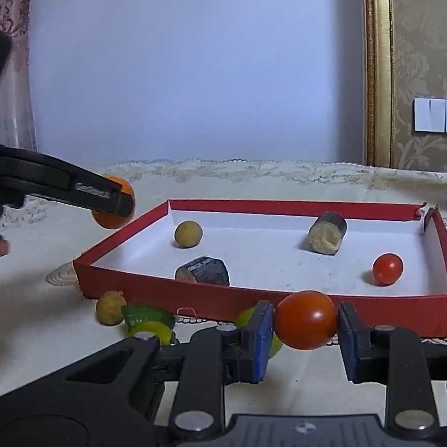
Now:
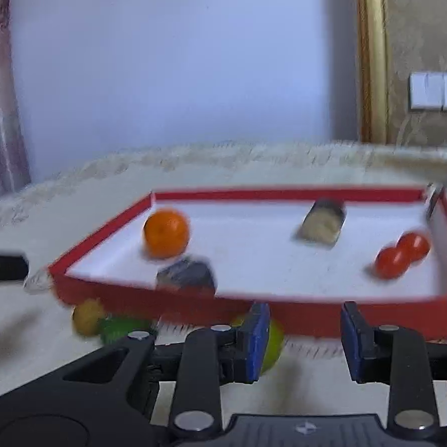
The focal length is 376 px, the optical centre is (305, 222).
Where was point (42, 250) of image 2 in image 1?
[62, 247]
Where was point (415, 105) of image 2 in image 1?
[418, 129]
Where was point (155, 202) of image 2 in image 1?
[171, 210]
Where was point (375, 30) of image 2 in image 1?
[382, 55]
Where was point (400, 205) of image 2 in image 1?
[397, 221]
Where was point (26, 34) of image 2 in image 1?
[44, 40]
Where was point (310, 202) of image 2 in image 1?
[315, 216]
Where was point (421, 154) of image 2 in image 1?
[420, 177]
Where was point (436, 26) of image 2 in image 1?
[441, 52]
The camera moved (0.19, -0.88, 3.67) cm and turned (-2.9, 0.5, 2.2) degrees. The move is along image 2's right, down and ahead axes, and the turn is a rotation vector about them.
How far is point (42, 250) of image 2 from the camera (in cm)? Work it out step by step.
Same point in image 1: (62, 247)
Lens distortion: too large to triangulate
Estimated depth ≈ 36.7 cm
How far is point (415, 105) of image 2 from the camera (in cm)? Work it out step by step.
Same point in image 1: (418, 129)
Lens distortion: too large to triangulate
Estimated depth ≈ 92.8 cm
